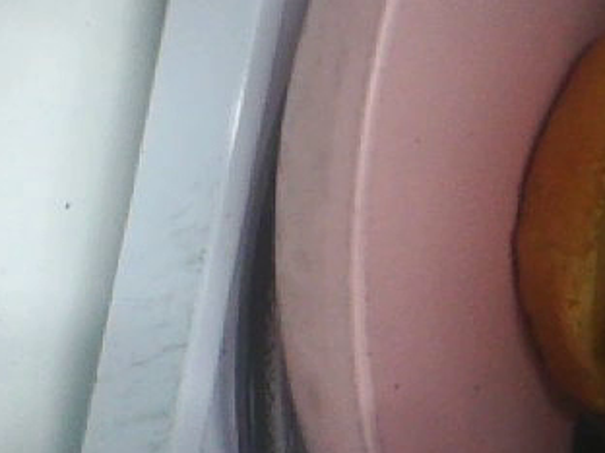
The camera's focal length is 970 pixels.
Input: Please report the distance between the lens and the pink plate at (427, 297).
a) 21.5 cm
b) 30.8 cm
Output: a
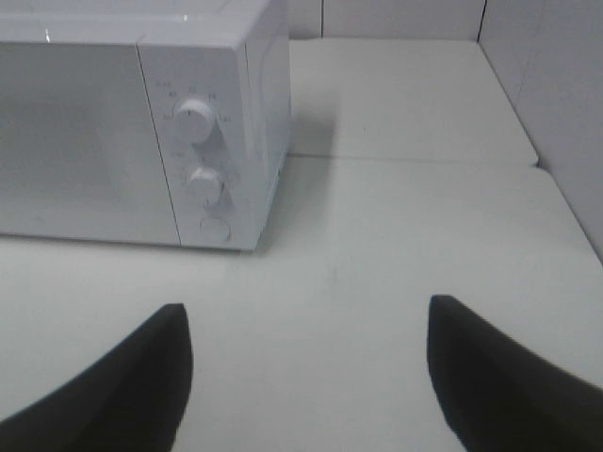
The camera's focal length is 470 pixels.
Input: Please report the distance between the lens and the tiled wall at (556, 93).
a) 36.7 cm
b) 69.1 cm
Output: b
